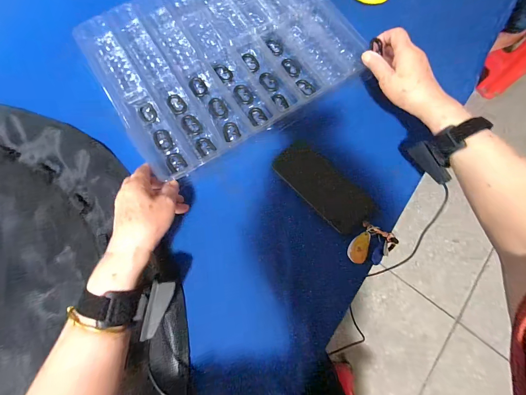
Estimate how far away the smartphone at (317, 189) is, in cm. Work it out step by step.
Opposite edges: (282, 151), (365, 223)
True size across the view ≈ 18.0 cm
Apparent size = √((365 - 282)² + (223 - 151)²) = 110 px
Focal length ≈ 260 px
Distance from the camera = focal length · true size / apparent size = 260 · 18.0 / 110 = 42.5 cm
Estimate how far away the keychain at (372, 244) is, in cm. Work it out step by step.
Opposite edges: (379, 228), (355, 264)
True size across the view ≈ 6.6 cm
Apparent size = √((379 - 355)² + (264 - 228)²) = 43 px
Distance from the camera = focal length · true size / apparent size = 260 · 6.6 / 43 = 39.9 cm
